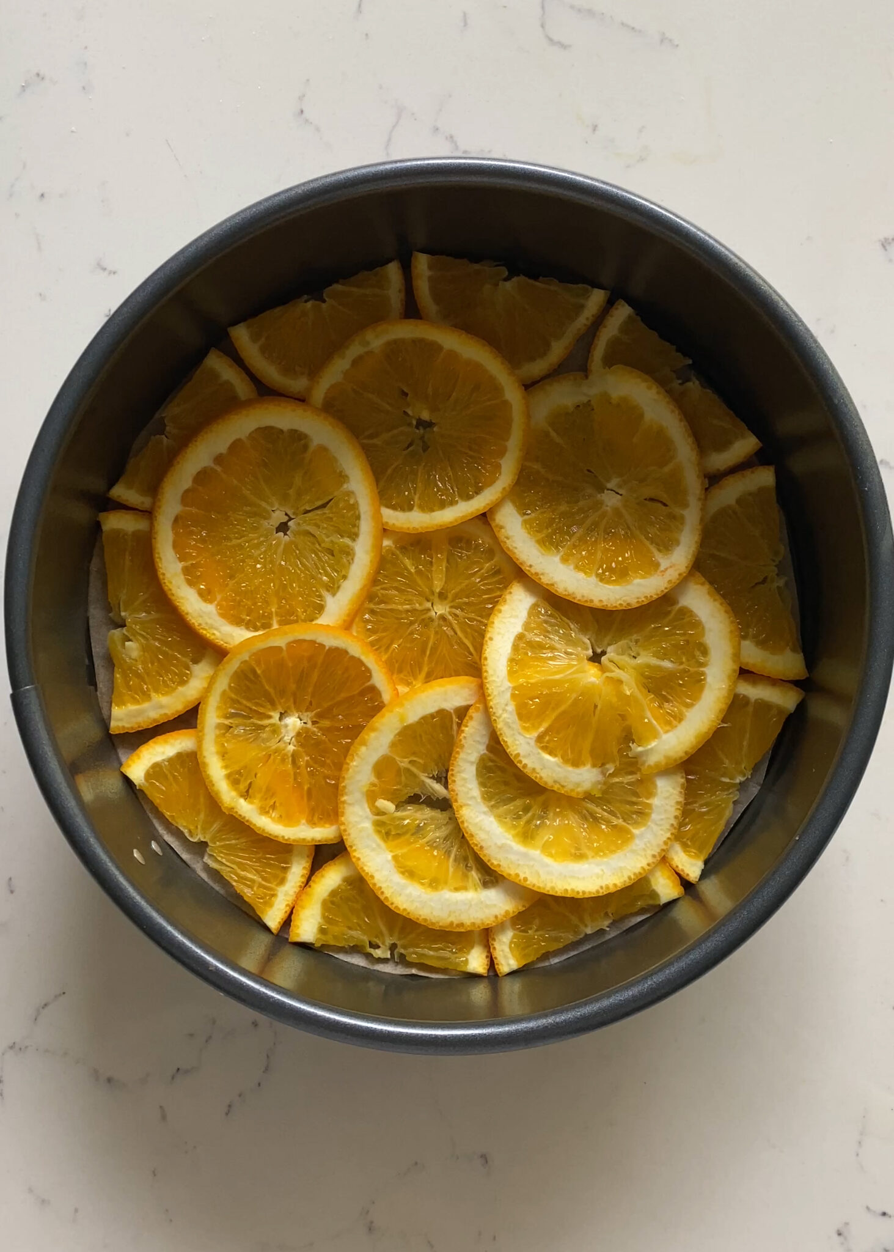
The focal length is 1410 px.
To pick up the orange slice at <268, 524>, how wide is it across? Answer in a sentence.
The real width of the orange slice at <268, 524> is roughly 7.2cm.
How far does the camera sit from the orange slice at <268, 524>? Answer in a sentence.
Looking through the camera, the orange slice at <268, 524> is about 40.8cm away.
